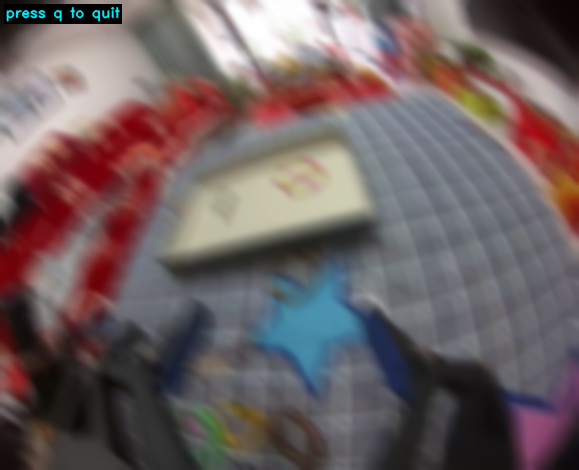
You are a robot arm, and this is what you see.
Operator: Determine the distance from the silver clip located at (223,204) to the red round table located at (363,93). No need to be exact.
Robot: roughly 80 centimetres
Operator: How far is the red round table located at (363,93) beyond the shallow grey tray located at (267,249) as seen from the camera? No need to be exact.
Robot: roughly 47 centimetres
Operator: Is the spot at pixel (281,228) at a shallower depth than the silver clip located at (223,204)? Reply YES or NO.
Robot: YES
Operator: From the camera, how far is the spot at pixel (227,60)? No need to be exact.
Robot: roughly 281 centimetres
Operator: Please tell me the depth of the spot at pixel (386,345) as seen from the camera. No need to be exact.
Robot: roughly 8 centimetres
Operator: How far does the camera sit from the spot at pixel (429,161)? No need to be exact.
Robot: roughly 25 centimetres
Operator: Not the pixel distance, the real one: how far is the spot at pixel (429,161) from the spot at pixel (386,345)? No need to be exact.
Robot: roughly 29 centimetres
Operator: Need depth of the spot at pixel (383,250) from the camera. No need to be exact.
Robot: roughly 21 centimetres
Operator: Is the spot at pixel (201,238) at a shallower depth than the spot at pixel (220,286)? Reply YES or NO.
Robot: NO
